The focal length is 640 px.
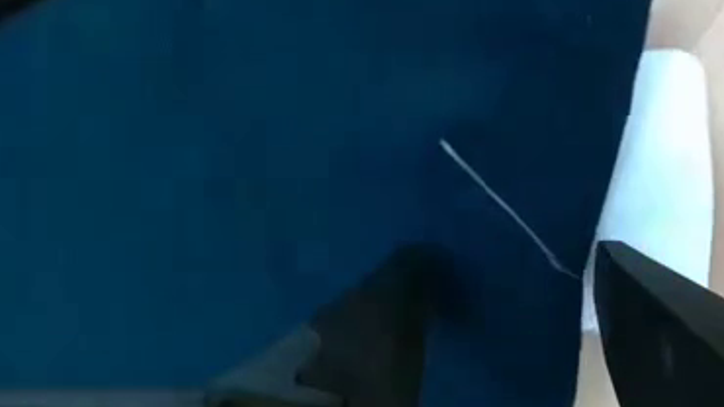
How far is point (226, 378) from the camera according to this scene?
0.216 feet

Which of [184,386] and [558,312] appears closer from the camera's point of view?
[558,312]

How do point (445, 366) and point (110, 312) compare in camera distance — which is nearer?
point (445, 366)

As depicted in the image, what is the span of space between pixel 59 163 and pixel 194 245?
1.31 inches

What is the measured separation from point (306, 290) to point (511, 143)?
0.05 meters

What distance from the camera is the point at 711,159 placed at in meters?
0.11

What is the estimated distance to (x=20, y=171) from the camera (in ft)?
0.47

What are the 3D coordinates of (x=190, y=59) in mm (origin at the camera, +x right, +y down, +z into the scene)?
(-33, -28, 127)

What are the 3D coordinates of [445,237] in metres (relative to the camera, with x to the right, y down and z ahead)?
(0.016, 0.006, 0.119)

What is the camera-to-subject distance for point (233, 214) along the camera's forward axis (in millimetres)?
132

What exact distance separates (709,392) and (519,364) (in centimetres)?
5.6

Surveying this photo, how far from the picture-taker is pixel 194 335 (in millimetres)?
141

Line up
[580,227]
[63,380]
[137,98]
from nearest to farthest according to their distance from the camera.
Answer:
1. [580,227]
2. [137,98]
3. [63,380]

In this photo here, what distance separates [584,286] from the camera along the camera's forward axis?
0.11m

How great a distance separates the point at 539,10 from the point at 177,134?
0.244 ft

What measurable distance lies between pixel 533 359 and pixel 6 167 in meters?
0.12

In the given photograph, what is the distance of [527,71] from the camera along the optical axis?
0.11 metres

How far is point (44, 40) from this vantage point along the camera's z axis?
13.5 centimetres

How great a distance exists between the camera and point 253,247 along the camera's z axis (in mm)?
132

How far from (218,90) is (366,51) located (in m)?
0.03

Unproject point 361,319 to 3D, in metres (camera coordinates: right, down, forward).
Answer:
(0.000, 0.014, 0.077)

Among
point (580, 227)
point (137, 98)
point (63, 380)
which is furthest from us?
point (63, 380)

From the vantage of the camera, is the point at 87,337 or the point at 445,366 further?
the point at 87,337
